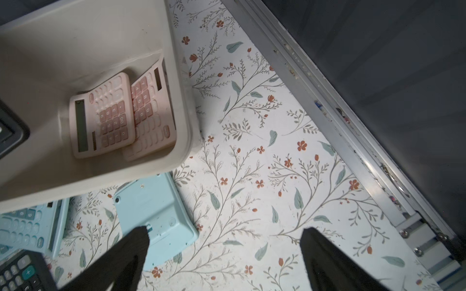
Query: Which way, up or down in the wrist camera picture, should the jaws move so they point straight at the storage box at 76,41?
Options: up | down
Result: up
Query: How far is the storage box at 76,41 displaced sideways from the gripper fingers?
Options: 21.9 cm to the left | 21.9 cm to the right
Result: 21.9 cm to the left
Query: The pink calculator at 101,109 on the left side of the tool?
Options: No | Yes
Result: Yes
Query: How much up-down offset separates the pink calculator at 101,109 from the TCP's approach line in the tool frame? Give it in cm.
Result: 0.3 cm up
Query: Current distance from fingertips to the light blue calculator at 149,206?
Options: 51.6 cm | 11.7 cm | 5.6 cm | 24.6 cm
Result: 24.6 cm
